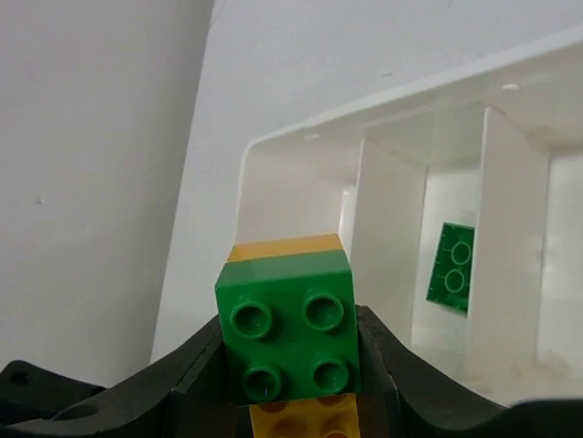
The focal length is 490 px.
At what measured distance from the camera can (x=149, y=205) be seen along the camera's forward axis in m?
0.77

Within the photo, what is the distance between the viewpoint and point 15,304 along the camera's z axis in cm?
66.8

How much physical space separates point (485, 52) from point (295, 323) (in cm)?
27.1

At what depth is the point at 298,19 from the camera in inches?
20.50

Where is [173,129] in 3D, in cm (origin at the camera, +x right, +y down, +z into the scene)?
(-18.3, -13.7, 78.0)

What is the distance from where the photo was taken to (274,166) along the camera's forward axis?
37.3 cm

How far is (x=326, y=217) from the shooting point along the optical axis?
0.40 meters

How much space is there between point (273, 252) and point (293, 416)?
0.04 metres

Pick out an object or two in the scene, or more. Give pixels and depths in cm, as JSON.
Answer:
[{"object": "green square four-stud plastic brick", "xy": [289, 348], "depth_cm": 11.5}]

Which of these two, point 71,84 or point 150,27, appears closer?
point 71,84

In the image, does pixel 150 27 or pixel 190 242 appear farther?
pixel 150 27

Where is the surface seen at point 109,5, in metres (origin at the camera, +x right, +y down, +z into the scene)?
(-0.256, -0.300, 0.723)

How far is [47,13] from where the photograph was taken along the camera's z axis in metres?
0.68

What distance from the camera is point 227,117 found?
621mm

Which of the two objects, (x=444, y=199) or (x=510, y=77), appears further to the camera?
(x=444, y=199)

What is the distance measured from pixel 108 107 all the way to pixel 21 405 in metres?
0.60

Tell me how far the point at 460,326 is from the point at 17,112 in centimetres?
62.6

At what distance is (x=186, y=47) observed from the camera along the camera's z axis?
31.00 inches
